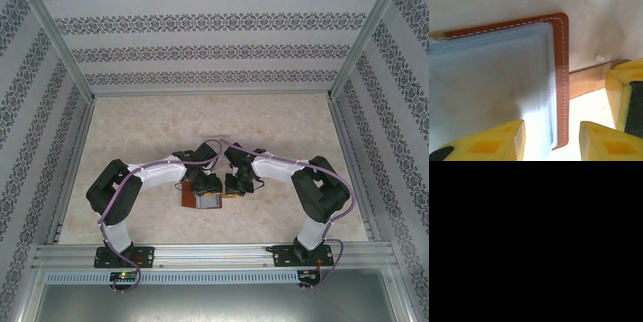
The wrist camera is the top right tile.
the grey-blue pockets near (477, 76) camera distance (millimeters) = 75
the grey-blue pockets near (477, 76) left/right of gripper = left
